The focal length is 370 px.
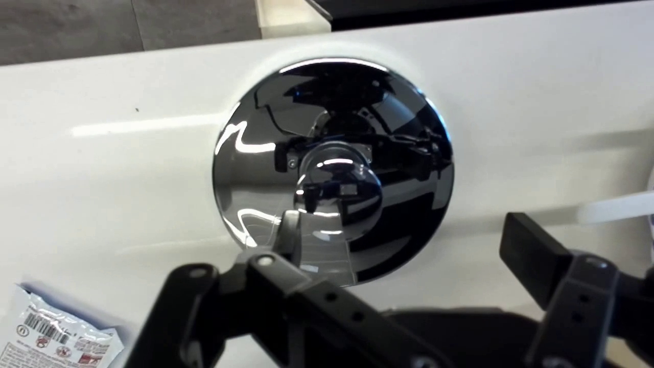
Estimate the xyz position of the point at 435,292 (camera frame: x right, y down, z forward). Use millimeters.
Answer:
(69, 71, 248)

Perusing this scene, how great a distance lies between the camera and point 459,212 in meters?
0.23

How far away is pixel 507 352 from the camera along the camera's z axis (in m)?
0.08

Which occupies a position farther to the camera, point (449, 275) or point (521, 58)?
point (449, 275)

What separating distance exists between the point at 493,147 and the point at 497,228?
5.3cm

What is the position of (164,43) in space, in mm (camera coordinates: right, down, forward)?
(-435, -373, 987)

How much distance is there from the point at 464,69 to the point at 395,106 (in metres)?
0.04

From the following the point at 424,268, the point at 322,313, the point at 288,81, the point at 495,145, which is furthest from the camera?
the point at 424,268

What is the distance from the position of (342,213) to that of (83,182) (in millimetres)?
150

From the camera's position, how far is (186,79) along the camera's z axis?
19.7 cm

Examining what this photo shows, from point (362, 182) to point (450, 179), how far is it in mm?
49

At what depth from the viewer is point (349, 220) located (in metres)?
0.21

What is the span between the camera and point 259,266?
11.2 cm

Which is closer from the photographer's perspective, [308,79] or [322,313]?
[322,313]

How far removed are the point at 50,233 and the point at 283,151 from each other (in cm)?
15.5

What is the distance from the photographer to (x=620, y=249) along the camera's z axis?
239 millimetres

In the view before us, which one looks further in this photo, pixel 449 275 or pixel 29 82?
pixel 449 275

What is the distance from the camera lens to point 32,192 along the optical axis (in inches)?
8.57

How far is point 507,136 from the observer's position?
21.2cm

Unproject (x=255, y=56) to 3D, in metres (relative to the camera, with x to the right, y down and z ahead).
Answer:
(-0.038, -0.067, 0.194)

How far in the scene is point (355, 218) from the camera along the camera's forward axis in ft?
0.68

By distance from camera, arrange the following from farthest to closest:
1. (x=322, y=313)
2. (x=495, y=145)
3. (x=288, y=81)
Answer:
1. (x=495, y=145)
2. (x=288, y=81)
3. (x=322, y=313)

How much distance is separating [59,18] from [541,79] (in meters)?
1.17
